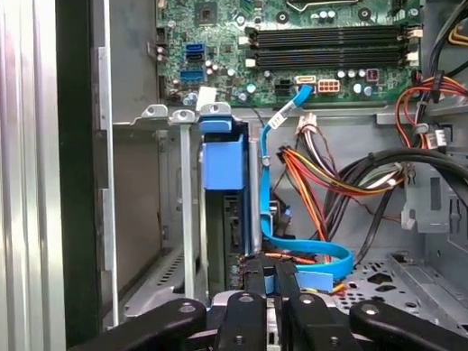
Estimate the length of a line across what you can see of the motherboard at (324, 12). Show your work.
Real size ≈ 24.7 cm
Edges: (157, 12), (420, 12)
Size in the image = 420 − 157 = 263 px
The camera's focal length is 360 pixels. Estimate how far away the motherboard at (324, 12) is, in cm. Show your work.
Distance from the camera = focal length × real size ÷ size in the image = 360 × 24.7 ÷ 263 = 33.8 cm
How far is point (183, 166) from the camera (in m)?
0.205
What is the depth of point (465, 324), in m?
0.221
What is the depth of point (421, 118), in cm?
31.0
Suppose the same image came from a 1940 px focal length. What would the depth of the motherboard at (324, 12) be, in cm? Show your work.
Distance from the camera = focal length × real size ÷ size in the image = 1940 × 24.7 ÷ 263 = 182.2 cm
